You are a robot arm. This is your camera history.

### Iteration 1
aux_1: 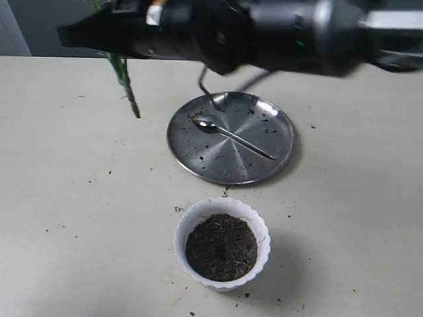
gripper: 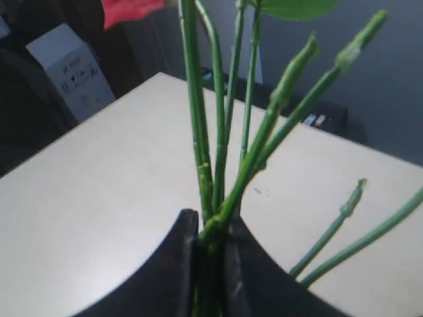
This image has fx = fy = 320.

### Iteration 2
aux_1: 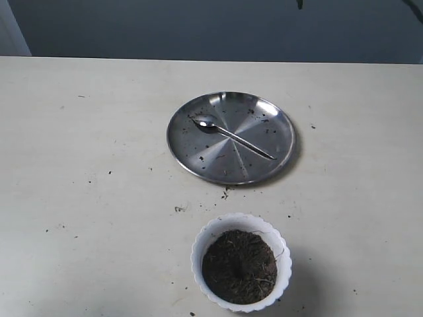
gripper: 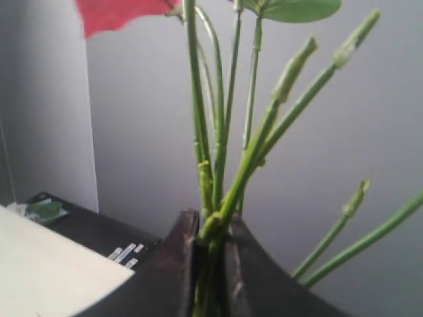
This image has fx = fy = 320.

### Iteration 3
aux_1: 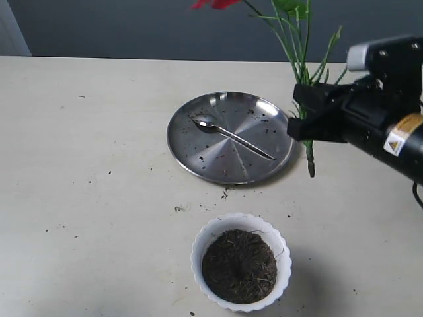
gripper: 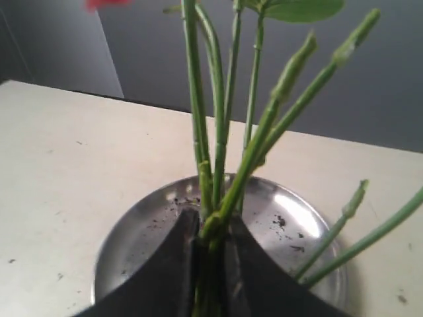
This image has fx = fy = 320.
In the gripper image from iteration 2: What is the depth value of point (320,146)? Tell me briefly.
The distance between the lens and point (320,146) is 68.9 cm.
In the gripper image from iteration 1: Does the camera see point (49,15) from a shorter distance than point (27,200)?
No.
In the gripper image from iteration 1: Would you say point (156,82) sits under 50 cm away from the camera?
No.
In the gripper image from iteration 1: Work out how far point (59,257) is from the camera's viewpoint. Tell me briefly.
Looking through the camera, point (59,257) is about 46.6 cm away.
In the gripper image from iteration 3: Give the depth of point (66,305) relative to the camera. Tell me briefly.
The distance from the camera to point (66,305) is 34.7 cm.
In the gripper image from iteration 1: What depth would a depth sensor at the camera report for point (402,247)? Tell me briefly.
The range from the camera to point (402,247) is 36.7 cm.
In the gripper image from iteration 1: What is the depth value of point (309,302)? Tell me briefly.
The range from the camera to point (309,302) is 6.4 cm.
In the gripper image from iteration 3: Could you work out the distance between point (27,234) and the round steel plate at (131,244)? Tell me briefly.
The round steel plate at (131,244) lies at a distance from point (27,234) of about 16.3 cm.
